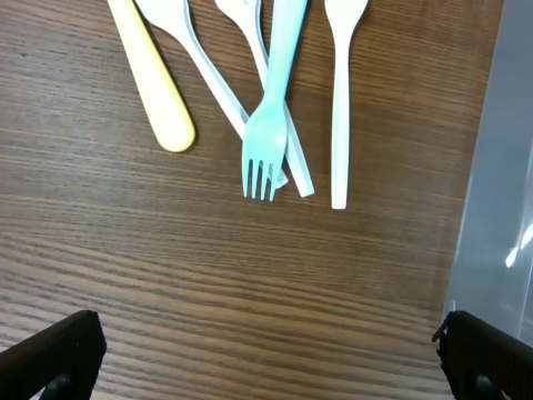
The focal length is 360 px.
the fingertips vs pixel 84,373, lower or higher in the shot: Higher.
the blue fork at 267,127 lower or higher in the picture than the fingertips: Higher.
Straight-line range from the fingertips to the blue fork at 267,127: 5.4in.
